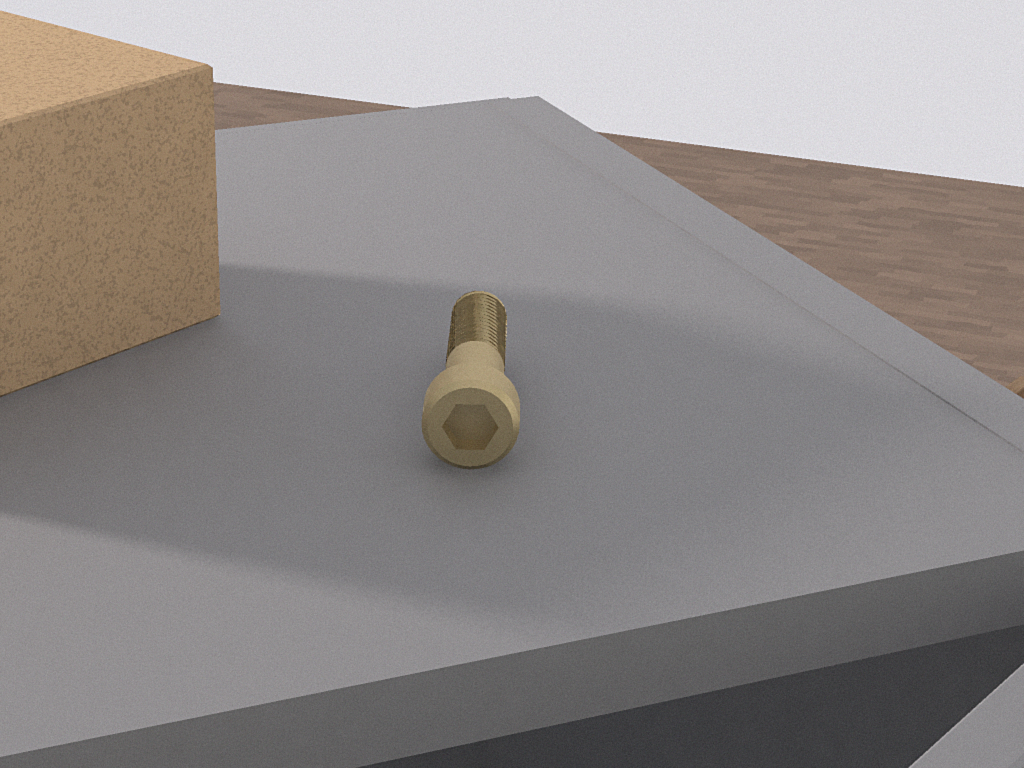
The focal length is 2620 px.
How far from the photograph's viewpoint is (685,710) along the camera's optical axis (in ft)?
2.19

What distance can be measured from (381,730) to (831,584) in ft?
0.28

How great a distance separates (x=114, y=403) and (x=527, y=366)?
3.39 inches

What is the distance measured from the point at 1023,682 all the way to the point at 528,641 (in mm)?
81

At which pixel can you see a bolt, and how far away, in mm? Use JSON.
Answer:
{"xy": [473, 389], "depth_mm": 492}

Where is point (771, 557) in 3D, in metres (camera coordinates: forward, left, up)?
(0.466, -0.046, -0.031)

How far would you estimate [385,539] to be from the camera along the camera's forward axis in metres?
0.47

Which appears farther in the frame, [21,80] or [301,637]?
[21,80]

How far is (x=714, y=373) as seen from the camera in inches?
21.50

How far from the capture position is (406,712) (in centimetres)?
42.7

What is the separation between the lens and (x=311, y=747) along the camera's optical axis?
42.2 centimetres

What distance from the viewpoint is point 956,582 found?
1.529 feet

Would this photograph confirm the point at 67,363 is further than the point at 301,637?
Yes

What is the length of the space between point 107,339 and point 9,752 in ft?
0.53

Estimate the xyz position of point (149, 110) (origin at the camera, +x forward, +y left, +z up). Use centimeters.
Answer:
(54.0, 7.5, 5.6)

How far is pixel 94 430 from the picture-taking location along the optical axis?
20.24 inches

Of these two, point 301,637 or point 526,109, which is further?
point 526,109

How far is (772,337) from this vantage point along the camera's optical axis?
1.856 ft
